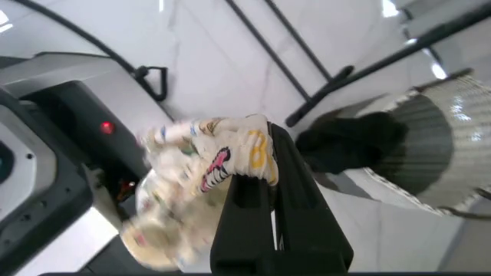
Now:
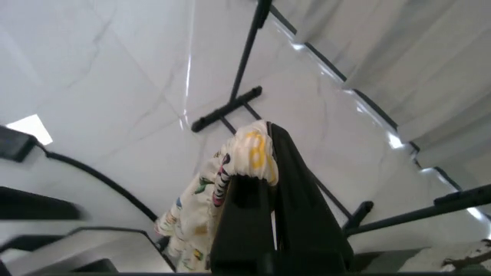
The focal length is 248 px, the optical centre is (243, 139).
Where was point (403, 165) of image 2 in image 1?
[391, 35]
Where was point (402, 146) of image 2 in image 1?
[395, 14]
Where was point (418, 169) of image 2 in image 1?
[405, 40]
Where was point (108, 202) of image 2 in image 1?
[75, 48]
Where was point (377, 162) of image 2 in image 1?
[365, 28]
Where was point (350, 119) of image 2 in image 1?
out of view
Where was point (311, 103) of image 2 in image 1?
out of view
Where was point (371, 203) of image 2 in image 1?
[352, 67]
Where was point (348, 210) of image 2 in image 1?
[329, 71]
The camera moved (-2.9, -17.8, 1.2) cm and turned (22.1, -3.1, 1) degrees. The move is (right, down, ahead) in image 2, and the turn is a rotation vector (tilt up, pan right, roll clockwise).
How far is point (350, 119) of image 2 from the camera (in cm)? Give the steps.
Same point in image 1: out of view, so can't triangulate
Depth by eye ≈ 129.7 cm
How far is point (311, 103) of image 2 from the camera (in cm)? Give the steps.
Same point in image 1: out of view, so can't triangulate
Depth by eye ≈ 128.7 cm
